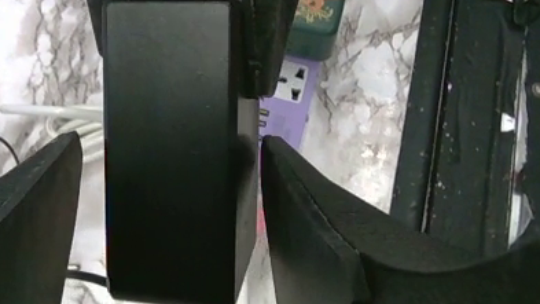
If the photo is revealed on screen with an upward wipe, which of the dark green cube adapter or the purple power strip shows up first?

the purple power strip

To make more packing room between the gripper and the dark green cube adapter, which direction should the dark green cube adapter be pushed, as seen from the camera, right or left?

right

